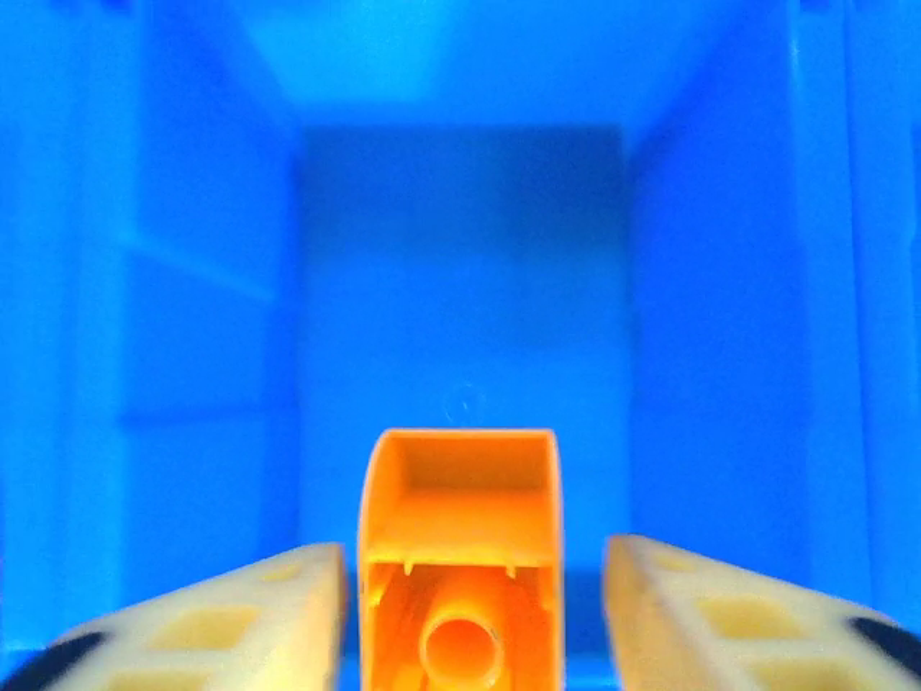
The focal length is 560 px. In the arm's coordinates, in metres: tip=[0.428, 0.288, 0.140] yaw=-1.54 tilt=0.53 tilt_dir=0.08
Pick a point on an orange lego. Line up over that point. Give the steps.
Orange lego: at (458, 504)
Going straight down, the gripper lands at: (475, 566)
Error right in the image ≈ -0.003 m
Error up in the image ≈ 0.008 m
Image right, in the arm's axes = (cos(yaw), sin(yaw)) = (cos(-1.54), sin(-1.54)) = (0.031, -1.000)
Image up, in the arm's axes = (-sin(yaw), cos(yaw)) = (1.000, 0.031)
Move = error right * image right + error up * image up = -0.003 * (0.031, -1.000) + 0.008 * (1.000, 0.031) = (0.008, 0.003) m
Goal = tip + move = (0.428, 0.288) + (0.008, 0.003) = (0.436, 0.291) m
Length of the move = sqrt(0.008^2 + 0.003^2) = 0.009 m
Lined up already (within 0.02 m)? 0.009 < 0.02, so yes
